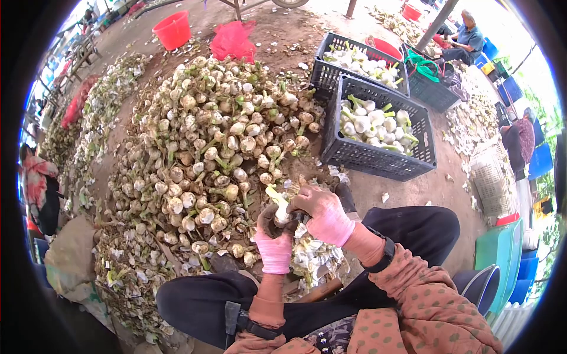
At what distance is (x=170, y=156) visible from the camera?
1.937ft

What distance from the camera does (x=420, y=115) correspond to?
2.166ft

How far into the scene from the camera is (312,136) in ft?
2.546

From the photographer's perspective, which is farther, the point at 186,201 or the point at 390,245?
the point at 186,201

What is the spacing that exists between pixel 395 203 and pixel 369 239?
1.779 ft

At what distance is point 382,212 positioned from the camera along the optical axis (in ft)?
1.702

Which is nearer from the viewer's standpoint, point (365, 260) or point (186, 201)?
point (365, 260)

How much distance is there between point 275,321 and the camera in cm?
24.6

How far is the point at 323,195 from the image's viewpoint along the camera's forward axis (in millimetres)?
312

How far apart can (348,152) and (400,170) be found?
0.855ft

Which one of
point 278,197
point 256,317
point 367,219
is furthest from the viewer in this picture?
point 367,219

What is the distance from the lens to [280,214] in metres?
0.354

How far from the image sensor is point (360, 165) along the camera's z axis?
0.709 m

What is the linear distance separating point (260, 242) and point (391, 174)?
64.7 centimetres

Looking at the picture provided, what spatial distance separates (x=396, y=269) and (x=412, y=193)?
653 millimetres

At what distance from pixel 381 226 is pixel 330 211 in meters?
0.287

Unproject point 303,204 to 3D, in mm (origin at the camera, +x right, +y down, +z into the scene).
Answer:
(15, 51, 303)

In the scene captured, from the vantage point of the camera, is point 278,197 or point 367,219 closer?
point 278,197

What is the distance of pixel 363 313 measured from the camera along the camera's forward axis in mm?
223

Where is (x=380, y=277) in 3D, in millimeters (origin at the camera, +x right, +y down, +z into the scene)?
(155, 185, 261)

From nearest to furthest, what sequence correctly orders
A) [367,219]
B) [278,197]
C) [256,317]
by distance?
[256,317] → [278,197] → [367,219]

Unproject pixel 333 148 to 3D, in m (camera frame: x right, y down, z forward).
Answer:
(0.135, -0.088, 0.605)

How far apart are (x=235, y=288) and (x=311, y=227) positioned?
0.979ft
